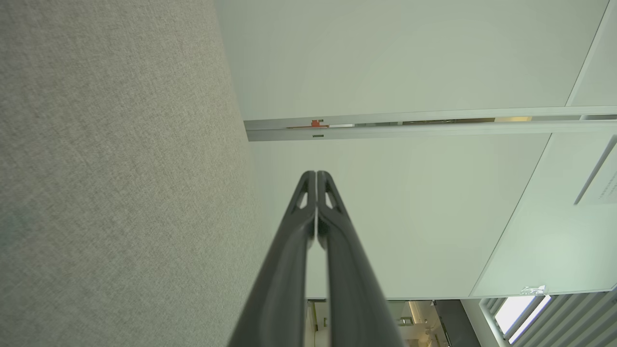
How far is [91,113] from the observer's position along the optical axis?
142mm

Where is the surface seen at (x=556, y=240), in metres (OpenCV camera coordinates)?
(1.031, 0.311, 0.916)

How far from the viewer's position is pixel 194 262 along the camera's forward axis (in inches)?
9.58

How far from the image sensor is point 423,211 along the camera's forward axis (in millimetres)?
887

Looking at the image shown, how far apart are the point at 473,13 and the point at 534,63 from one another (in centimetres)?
22.5

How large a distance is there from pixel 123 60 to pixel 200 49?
0.406ft

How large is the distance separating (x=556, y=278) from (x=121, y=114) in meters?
1.70

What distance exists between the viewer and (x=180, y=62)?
0.757ft

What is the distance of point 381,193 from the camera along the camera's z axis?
0.86 m

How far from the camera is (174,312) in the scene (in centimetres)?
21.2

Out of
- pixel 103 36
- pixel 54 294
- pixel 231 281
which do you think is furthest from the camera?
pixel 231 281

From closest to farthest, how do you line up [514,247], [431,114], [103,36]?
[103,36] < [431,114] < [514,247]

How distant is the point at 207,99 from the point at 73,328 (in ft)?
0.77

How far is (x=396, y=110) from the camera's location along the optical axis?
2.254 feet

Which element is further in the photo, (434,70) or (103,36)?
(434,70)

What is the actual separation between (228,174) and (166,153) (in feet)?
0.43

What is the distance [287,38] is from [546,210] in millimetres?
1101

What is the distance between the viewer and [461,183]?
2.647ft

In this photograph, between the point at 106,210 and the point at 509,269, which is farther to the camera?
the point at 509,269

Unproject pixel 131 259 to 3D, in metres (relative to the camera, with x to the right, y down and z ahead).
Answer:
(-0.131, 0.070, 0.169)

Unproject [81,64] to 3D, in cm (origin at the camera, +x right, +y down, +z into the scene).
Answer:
(-13.8, -6.2, 13.6)

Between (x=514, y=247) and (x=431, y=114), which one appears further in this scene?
(x=514, y=247)

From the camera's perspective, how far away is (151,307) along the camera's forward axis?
0.19 metres
